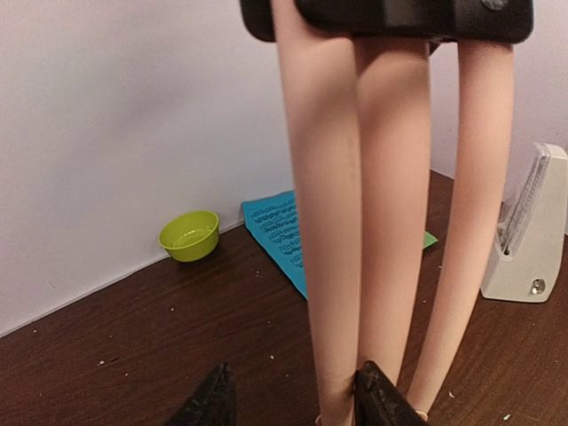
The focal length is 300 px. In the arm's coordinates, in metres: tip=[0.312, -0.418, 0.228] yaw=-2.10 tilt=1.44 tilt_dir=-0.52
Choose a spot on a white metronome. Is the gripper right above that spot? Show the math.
White metronome: at (528, 231)
Where the gripper would land: below the picture
Gap right in the picture ≈ 0.260 m
Gap up in the picture ≈ 0.174 m
Picture right, in the arm's axes = (cos(yaw), sin(yaw)) = (cos(-2.10), sin(-2.10)) = (-0.505, -0.863)
Picture up, in the arm's axes = (-sin(yaw), cos(yaw)) = (0.863, -0.505)
Move = gap right · picture right + gap up · picture up = 0.260 · (-0.505, -0.863) + 0.174 · (0.863, -0.505) = (0.019, -0.312) m
New position = tip + move = (0.312, -0.418) + (0.019, -0.312) = (0.331, -0.730) m
Length of the move = √(0.019² + (-0.312)²) = 0.313 m
Lined up (within 0.02 m)? 0.313 ≥ 0.02, so no
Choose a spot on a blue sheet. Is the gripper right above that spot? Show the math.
Blue sheet: at (280, 235)
Where the gripper would land: below the picture
Gap right in the picture ≈ -0.052 m
Gap up in the picture ≈ 0.378 m
Picture right, in the arm's axes = (cos(yaw), sin(yaw)) = (cos(-2.10), sin(-2.10)) = (-0.505, -0.863)
Picture up, in the arm's axes = (-sin(yaw), cos(yaw)) = (0.863, -0.505)
Move = gap right · picture right + gap up · picture up = -0.052 · (-0.505, -0.863) + 0.378 · (0.863, -0.505) = (0.352, -0.146) m
New position = tip + move = (0.312, -0.418) + (0.352, -0.146) = (0.664, -0.564) m
Length of the move = √(0.352² + (-0.146)²) = 0.381 m
Lined up (within 0.02 m)? 0.381 ≥ 0.02, so no
